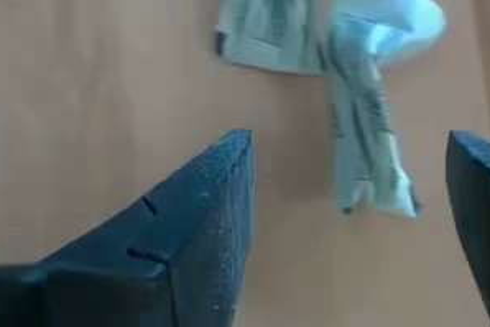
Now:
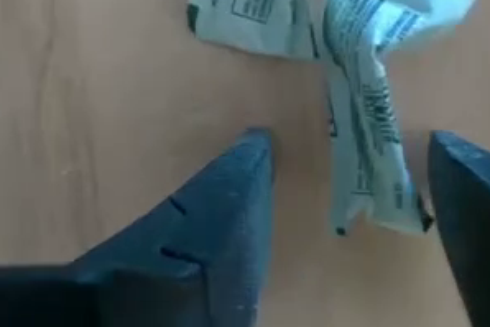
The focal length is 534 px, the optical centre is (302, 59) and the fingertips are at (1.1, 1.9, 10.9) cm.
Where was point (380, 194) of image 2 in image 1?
[378, 180]
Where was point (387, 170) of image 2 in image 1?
[382, 158]
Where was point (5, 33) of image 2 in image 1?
[60, 60]
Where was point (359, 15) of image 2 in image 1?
[357, 34]
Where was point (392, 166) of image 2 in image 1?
[386, 154]
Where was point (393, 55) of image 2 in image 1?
[386, 63]
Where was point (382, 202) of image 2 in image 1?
[380, 187]
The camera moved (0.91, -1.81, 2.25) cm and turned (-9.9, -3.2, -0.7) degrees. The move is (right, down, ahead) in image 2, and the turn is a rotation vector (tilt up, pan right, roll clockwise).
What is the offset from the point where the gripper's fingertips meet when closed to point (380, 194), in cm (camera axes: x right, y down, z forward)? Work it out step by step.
Same point in image 1: (378, 180)
Lens distortion: small
Corrected for the turn = (378, 180) rotated by (9.9, 3.2, 0.7) degrees = (406, 87)
Shift in y = 87 - 194 = -107 px
Pixels from centre = 87 - 59 = 28 px
Depth = (focal length * move down - pixels from centre * move ahead) / shift = (534 * (-1.81) - 28 * 2.25) / (-107) = (-966.54 - 63) / (-107) = -1029.54 / (-107) = 9.6 cm
Right of the camera = (x - centre x) * depth / focal length = (380 - 302) * 9.6 / 534 = 1.4 cm
Down from the camera = (y - centre y) * depth / focal length = (194 - 59) * 9.6 / 534 = 2.4 cm
From the fingertips = (right, down, depth) - fingertips = (1.4, 2.4, 9.6) - (1.1, 1.9, 10.9) = (0.3, 0.5, -1.3) cm
Is that point where the fingertips would close? yes
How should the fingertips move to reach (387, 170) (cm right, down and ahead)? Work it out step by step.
Same point in image 1: (382, 158)
Lens distortion: small
Corrected for the turn = (382, 158) rotated by (9.9, 3.2, 0.7) degrees = (411, 66)
Shift in y = 66 - 170 = -104 px
Pixels from centre = 66 - 59 = 7 px
Depth = (focal length * move down - pixels from centre * move ahead) / shift = (534 * (-1.81) - 7 * 2.25) / (-104) = (-966.54 - 15.75) / (-104) = -982.29 / (-104) = 9.4 cm
Right of the camera = (x - centre x) * depth / focal length = (387 - 302) * 9.4 / 534 = 1.5 cm
Down from the camera = (y - centre y) * depth / focal length = (170 - 59) * 9.4 / 534 = 2.0 cm
From the fingertips = (right, down, depth) - fingertips = (1.5, 2.0, 9.4) - (1.1, 1.9, 10.9) = (0.4, 0.1, -1.5) cm
Is that point where the fingertips would close? yes
